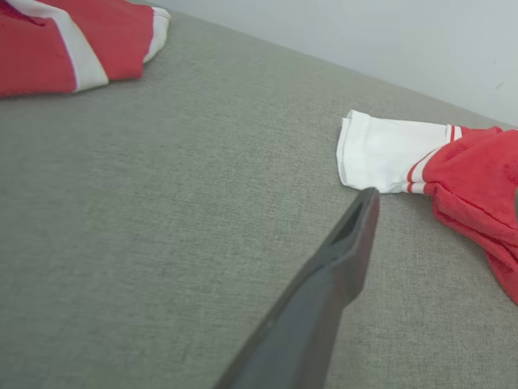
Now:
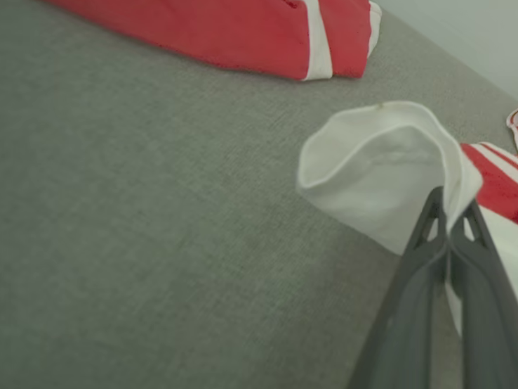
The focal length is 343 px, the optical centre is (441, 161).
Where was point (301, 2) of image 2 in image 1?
[50, 20]
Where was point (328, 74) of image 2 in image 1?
[103, 80]
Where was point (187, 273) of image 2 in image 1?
out of view
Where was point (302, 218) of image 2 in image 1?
[91, 203]
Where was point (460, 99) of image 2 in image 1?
[266, 75]
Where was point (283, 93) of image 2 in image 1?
[56, 107]
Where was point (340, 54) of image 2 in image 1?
[111, 60]
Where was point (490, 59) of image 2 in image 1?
[325, 41]
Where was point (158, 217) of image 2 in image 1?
out of view
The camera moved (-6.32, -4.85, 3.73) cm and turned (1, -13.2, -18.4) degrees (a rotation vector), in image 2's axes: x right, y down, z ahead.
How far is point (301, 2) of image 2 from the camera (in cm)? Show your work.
In image 1: (50, 20)
Lens distortion: too large to triangulate
Depth ≈ 19.3 cm
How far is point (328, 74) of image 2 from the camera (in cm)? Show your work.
In image 1: (103, 80)
Lens distortion: too large to triangulate
Depth ≈ 20.3 cm
